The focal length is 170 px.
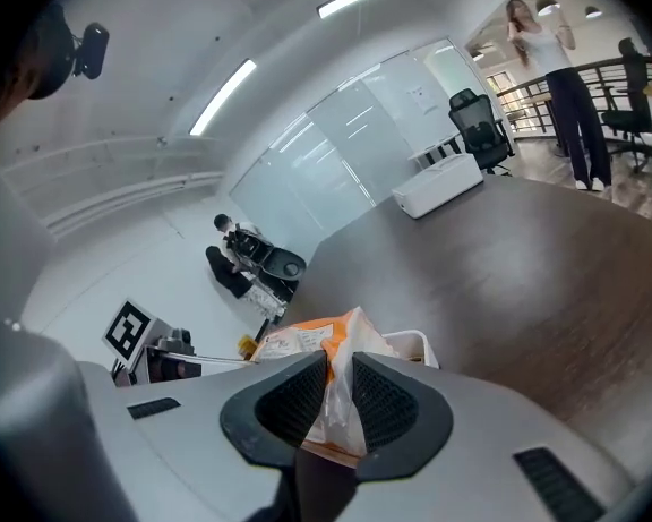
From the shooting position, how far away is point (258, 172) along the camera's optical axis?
2923 mm

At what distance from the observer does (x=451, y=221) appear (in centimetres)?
33.0

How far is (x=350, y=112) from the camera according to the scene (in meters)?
2.235

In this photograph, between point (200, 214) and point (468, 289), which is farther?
point (200, 214)

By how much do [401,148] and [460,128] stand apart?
1146 mm

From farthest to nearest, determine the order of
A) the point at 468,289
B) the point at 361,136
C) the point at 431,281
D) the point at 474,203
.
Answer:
the point at 361,136
the point at 474,203
the point at 431,281
the point at 468,289

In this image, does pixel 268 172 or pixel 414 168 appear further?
pixel 268 172

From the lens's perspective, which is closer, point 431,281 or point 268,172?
point 431,281

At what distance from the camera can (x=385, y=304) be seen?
0.917 ft

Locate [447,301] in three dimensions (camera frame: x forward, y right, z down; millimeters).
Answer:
(196, 165, 55)

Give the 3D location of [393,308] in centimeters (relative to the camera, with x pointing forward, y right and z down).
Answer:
(25.9, 10.9, 7.8)

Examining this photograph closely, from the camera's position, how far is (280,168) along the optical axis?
284.1cm

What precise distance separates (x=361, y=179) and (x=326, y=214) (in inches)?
34.90

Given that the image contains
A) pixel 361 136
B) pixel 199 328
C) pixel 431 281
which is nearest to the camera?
pixel 431 281

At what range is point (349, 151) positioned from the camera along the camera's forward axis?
2.535 metres

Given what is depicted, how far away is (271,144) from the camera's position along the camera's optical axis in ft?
8.689

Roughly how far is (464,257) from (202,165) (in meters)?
4.308

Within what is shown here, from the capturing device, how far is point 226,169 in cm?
293.0

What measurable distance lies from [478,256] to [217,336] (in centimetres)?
264.3

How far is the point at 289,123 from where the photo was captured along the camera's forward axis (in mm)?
2450

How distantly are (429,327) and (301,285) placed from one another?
1.693 ft

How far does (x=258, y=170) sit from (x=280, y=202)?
2.369 ft

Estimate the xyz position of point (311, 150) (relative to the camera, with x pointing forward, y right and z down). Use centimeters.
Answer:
(262.4, -26.0, -187.2)
